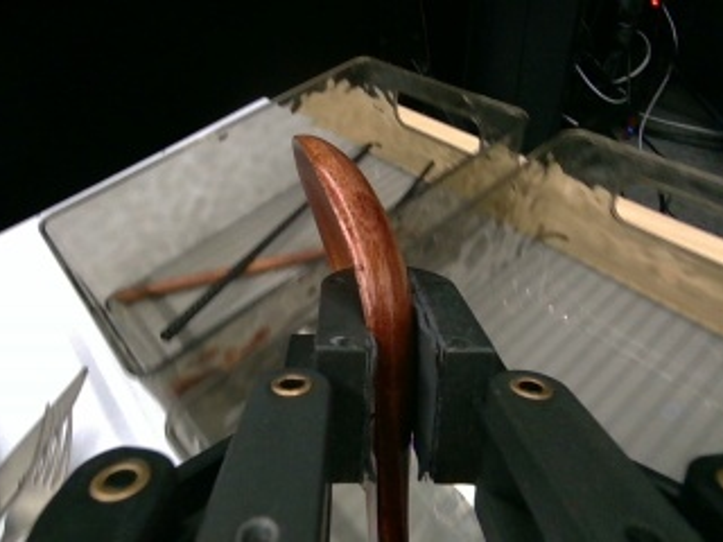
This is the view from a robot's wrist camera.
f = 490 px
I want the one farther from the camera, point (290, 68) or point (290, 242). Reply in plain English.
Answer:
I think point (290, 68).
Along the viewing direction, how far away is point (378, 109)? Reply in plain English.
Answer:
The depth is 40.1 centimeters.
What's the range from the camera to point (523, 116)? Reply in plain English.
Answer:
Its depth is about 29.9 centimeters.
the depth at point (554, 308)? Reply in plain English.
Answer:
About 28.9 centimeters from the camera.
Let me know the depth of point (227, 62). Reply in plain English.
Answer:
Point (227, 62) sits about 95.5 centimeters away.
Tell me how far into the scene point (224, 208) sits, measured from the camera. Reply in plain English.
Answer:
The camera is 36.6 centimeters from point (224, 208).
Estimate the real-world distance between point (224, 208) and point (523, 116). Reply in plain English.
Answer:
About 21.5 centimeters, straight-line.
